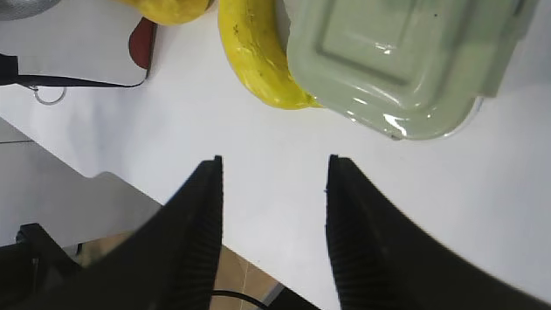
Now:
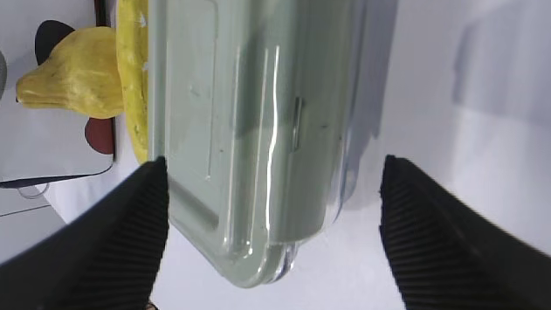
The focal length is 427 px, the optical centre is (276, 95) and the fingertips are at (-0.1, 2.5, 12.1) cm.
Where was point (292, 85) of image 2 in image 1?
out of view
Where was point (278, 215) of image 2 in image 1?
[486, 70]
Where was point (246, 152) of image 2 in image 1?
[468, 15]
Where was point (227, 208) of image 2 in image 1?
[427, 66]
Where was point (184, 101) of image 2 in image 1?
out of view
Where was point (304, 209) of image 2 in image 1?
[497, 70]
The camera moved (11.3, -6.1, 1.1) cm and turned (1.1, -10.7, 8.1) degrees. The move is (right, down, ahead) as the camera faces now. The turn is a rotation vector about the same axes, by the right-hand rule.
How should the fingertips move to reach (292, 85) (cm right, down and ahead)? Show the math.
Same point in image 1: out of view, so can't triangulate
Depth ≈ 13.6 cm
Right of the camera = (x - centre x) × depth / focal length = (292 - 276) × 13.6 / 427 = 0.5 cm
Down from the camera = (y - centre y) × depth / focal length = (85 - 95) × 13.6 / 427 = -0.3 cm
Offset = (right, down, depth) - fingertips = (0.5, -0.3, 13.6) - (-0.1, 2.5, 12.1) = (0.6, -2.8, 1.5) cm
Would the fingertips close on that exact spot? no
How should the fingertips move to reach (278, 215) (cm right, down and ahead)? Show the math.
Same point in image 1: (486, 70)
Lens distortion: small
With the camera's turn undone = (486, 70) rotated by (-1.1, 10.7, -8.1) degrees = (590, 37)
Disparity in x = 590 - 278 = 312 px
Pixels from centre = 590 - 276 = 314 px
Depth = (focal length × move right - pixels from centre × move ahead) / disparity = (427 × 11.3 - 314 × 1.1) / 312 = (4825.1 - 345.4) / 312 = 4479.7 / 312 = 14.4 cm
Right of the camera = (x - centre x) × depth / focal length = (278 - 276) × 14.4 / 427 = 0.1 cm
Down from the camera = (y - centre y) × depth / focal length = (215 - 95) × 14.4 / 427 = 4.0 cm
Offset = (right, down, depth) - fingertips = (0.1, 4.0, 14.4) - (-0.1, 2.5, 12.1) = (0.2, 1.5, 2.3) cm
Would the fingertips close on that exact spot? no
